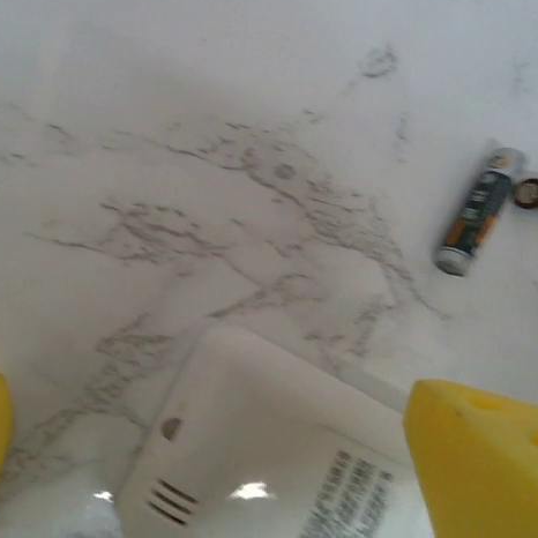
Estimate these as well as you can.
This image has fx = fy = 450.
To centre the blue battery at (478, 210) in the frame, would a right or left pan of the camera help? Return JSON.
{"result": "right"}

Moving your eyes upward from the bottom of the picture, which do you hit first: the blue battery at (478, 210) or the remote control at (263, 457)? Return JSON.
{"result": "the remote control"}

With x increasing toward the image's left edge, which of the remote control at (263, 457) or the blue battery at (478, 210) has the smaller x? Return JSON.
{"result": "the blue battery"}

